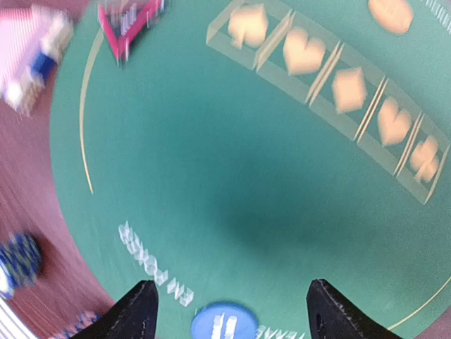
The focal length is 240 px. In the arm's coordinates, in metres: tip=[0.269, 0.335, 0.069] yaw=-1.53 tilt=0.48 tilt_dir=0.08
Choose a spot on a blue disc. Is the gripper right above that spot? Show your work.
Blue disc: pixel (223, 320)
Where the gripper would land: (234, 255)
Offset right in the image ≈ -0.009 m
Offset up in the image ≈ -0.052 m
Image right, in the arm's axes = (cos(yaw), sin(yaw)) = (cos(-1.53), sin(-1.53)) = (0.041, -0.999)
Image up, in the arm's axes = (-sin(yaw), cos(yaw)) = (0.999, 0.041)
Move = offset right * image right + offset up * image up = -0.009 * (0.041, -0.999) + (-0.052) * (0.999, 0.041) = (-0.052, 0.007) m
Goal = tip + move = (0.269, 0.335) + (-0.052, 0.007) = (0.217, 0.342) m
Length of the move = sqrt((-0.052)^2 + 0.007^2) = 0.052 m
Lined up (within 0.02 m)? 0.052 >= 0.02, so no
